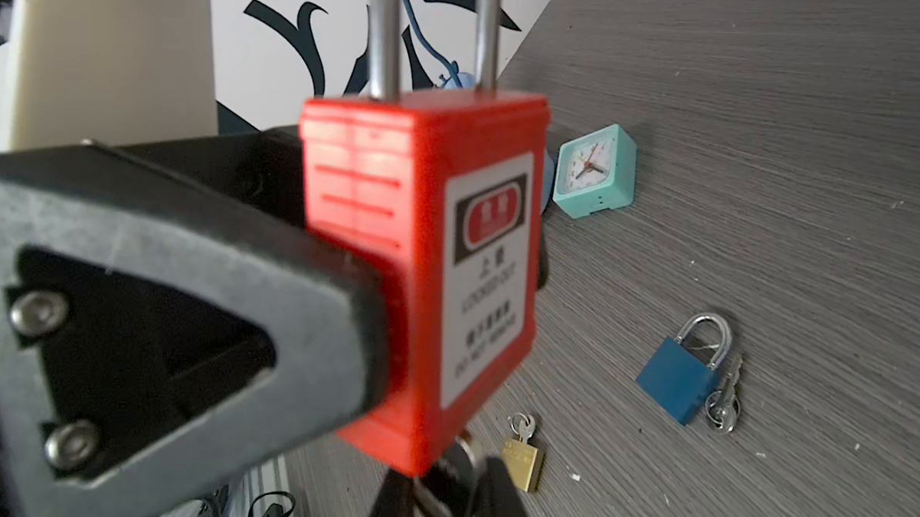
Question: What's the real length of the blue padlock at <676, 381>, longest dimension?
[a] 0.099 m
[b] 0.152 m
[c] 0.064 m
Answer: c

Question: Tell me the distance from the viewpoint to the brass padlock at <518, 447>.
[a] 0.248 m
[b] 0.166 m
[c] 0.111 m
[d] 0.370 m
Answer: d

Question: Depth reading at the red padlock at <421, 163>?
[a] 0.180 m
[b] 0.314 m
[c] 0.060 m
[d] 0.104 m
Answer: c

